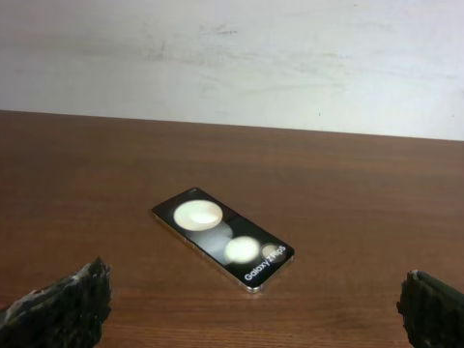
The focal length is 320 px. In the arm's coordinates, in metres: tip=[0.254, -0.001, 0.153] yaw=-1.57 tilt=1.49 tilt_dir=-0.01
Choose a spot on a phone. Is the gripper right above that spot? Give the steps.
Phone: at (245, 250)
Going straight down, the gripper lands: below the picture
Gap right in the picture: about -0.007 m
Gap up in the picture: about 0.179 m
Picture right, in the arm's axes = (cos(yaw), sin(yaw)) = (cos(-1.57), sin(-1.57)) = (0.001, -1.000)
Picture up, in the arm's axes = (-sin(yaw), cos(yaw)) = (1.000, 0.001)
Move = gap right * picture right + gap up * picture up = -0.007 * (0.001, -1.000) + 0.179 * (1.000, 0.001) = (0.179, 0.007) m
New position = tip + move = (0.254, -0.001) + (0.179, 0.007) = (0.433, 0.006) m
Distance to move = sqrt(0.179^2 + 0.007^2) = 0.179 m
Lined up (within 0.02 m)? 0.179 >= 0.02, so no
